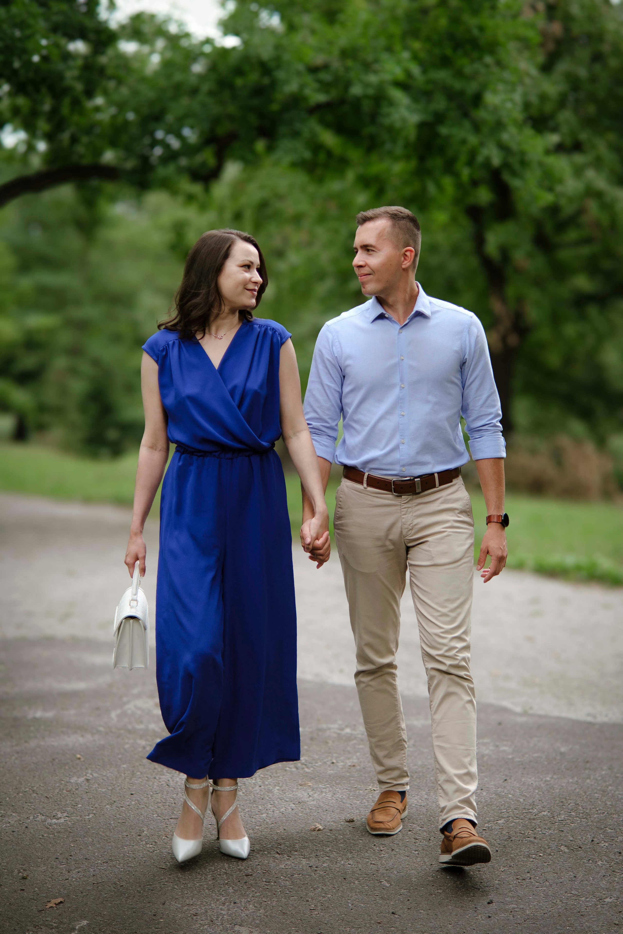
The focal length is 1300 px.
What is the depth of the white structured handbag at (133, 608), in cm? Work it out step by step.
Opposite edges: (136, 562), (134, 668)
Physical span ≈ 29.4 cm
Span in the image = √((136 - 134)² + (668 - 562)²) = 106 px
Depth = focal length × physical span / span in the image = 1300 × 29.4 / 106 = 360.6 cm
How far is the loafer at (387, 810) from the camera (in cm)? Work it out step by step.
Opposite edges: (387, 790), (387, 835)
Physical span ≈ 13.5 cm
Span in the image = 835 - 790 = 45 px
Depth = focal length × physical span / span in the image = 1300 × 13.5 / 45 = 390.0 cm
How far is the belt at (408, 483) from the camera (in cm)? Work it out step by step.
Opposite edges: (342, 475), (458, 477)
Physical span ≈ 32.4 cm
Span in the image = √((458 - 342)² + (477 - 475)²) = 116 px
Depth = focal length × physical span / span in the image = 1300 × 32.4 / 116 = 363.1 cm
